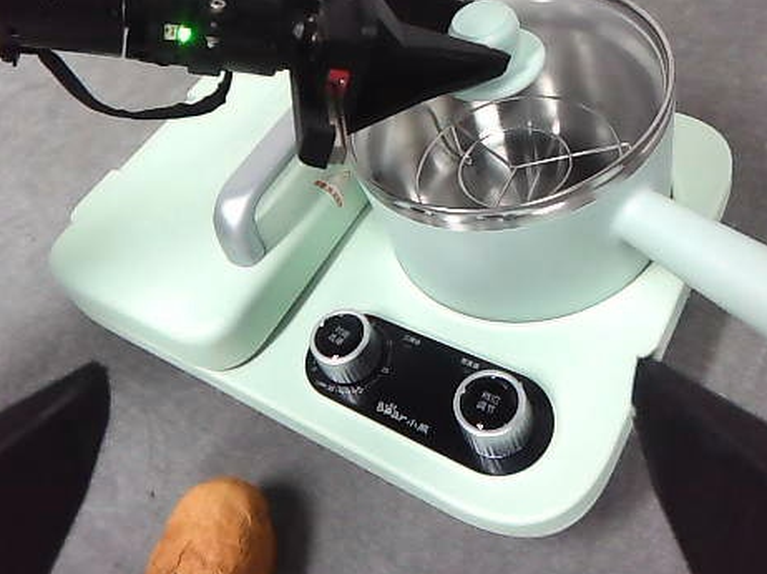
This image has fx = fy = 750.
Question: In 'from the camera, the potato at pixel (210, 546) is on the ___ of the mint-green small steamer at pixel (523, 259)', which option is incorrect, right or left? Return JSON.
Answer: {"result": "right"}

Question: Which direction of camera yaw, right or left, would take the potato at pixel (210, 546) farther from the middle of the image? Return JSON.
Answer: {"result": "right"}

